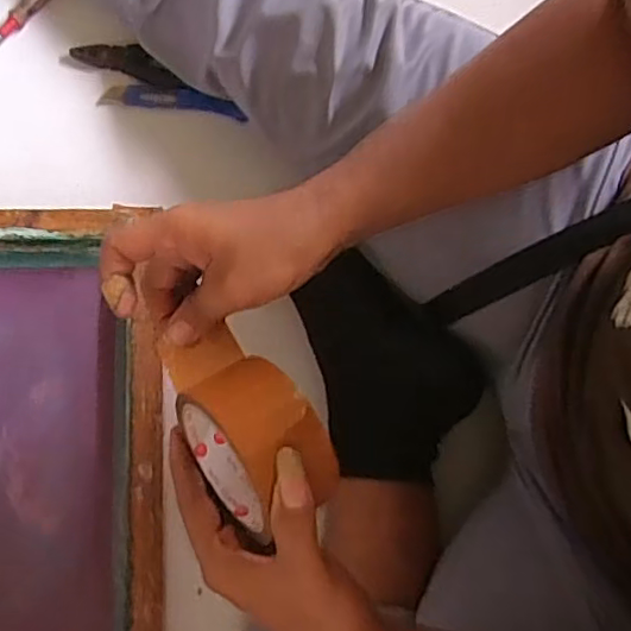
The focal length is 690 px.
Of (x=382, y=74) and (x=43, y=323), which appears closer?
(x=382, y=74)

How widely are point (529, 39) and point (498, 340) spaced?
24.8cm

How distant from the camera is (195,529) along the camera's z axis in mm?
411

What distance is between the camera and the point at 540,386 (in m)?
0.51

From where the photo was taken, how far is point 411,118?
398 mm

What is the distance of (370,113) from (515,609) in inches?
14.40

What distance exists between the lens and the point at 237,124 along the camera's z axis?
66.2 cm

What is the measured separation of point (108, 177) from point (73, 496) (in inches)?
11.83

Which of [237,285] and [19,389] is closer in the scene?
[237,285]

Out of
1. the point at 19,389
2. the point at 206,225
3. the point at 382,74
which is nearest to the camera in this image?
the point at 206,225

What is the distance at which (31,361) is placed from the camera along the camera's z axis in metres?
0.61

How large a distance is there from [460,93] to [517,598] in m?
0.33

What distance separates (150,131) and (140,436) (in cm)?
30.2

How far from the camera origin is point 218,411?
389mm

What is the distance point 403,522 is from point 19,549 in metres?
0.33

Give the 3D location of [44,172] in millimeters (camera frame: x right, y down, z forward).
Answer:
(-267, -141, 636)

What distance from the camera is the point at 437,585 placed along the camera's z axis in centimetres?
50.5

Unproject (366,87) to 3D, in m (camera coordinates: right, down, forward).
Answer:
(0.038, -0.181, 0.543)

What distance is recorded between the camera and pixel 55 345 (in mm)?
618

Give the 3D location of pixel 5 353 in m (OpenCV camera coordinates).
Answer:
(-0.288, 0.035, 0.604)

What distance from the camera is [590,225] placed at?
511 mm

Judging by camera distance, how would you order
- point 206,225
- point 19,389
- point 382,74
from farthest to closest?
1. point 19,389
2. point 382,74
3. point 206,225

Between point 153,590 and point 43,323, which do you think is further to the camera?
point 43,323
